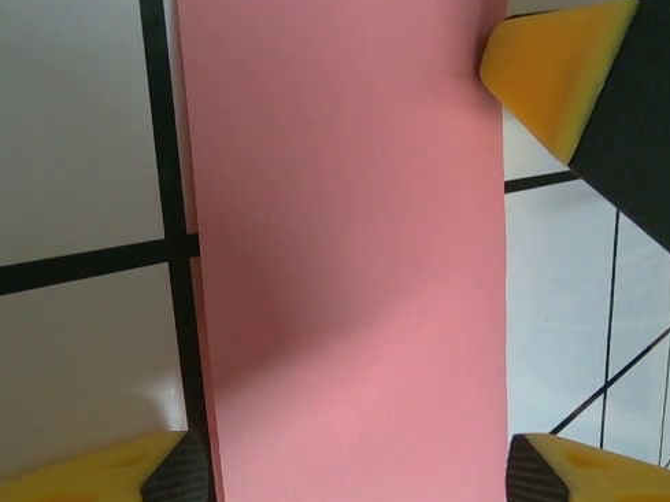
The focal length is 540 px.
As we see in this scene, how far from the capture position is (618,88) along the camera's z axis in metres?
0.11

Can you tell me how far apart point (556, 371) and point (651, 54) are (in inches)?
5.21

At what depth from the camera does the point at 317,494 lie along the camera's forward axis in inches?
4.81

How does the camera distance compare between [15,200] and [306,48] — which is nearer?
[15,200]

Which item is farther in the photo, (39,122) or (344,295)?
(344,295)

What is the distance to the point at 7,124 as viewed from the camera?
0.07 meters

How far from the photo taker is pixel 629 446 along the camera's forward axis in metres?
0.28

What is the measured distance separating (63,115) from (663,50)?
0.11 metres

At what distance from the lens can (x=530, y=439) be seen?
8.4cm

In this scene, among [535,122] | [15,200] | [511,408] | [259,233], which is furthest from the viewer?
[511,408]

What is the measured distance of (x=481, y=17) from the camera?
14.3 cm

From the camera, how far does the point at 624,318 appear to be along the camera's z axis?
0.819 feet

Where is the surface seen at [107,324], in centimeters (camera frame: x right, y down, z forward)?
(-3.6, 1.1, 8.5)

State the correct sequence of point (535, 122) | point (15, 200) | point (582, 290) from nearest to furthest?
point (15, 200)
point (535, 122)
point (582, 290)

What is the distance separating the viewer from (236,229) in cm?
9.9

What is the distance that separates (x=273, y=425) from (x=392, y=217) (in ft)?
0.18

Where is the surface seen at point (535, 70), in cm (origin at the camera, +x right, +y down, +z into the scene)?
(4.6, -4.1, 12.4)

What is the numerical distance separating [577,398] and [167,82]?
0.674 ft

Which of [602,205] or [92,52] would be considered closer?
[92,52]

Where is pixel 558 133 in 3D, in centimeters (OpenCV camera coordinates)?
(4.9, -2.6, 11.8)

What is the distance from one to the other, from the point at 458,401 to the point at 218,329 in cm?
8.8

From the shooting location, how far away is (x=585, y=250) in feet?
0.68

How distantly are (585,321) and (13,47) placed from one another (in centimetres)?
21.4
